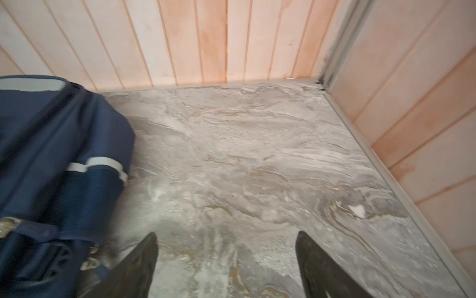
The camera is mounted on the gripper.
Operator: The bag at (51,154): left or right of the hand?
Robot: left
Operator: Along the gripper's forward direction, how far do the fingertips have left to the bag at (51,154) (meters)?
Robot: 0.102
